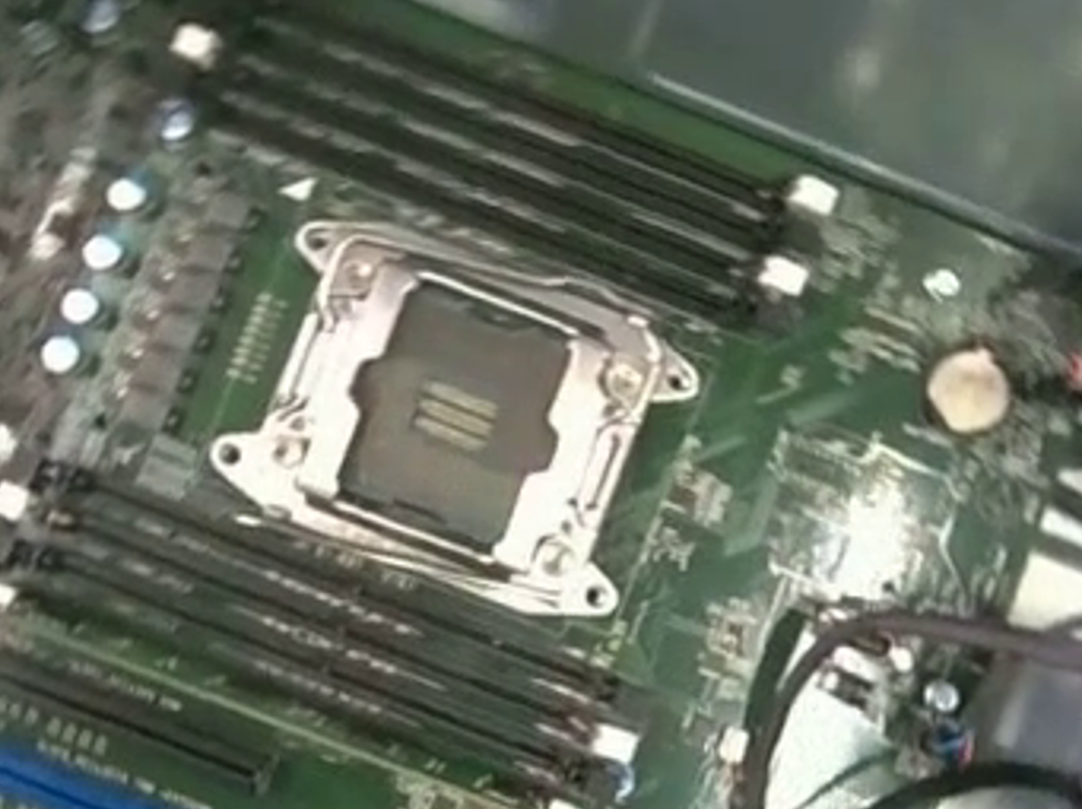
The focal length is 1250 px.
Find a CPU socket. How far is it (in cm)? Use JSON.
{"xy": [468, 394], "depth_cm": 30.1}
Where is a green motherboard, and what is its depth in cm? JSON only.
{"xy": [87, 766], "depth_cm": 29.7}
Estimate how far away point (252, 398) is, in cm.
30.2
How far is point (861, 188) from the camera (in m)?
0.308
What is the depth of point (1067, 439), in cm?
30.7
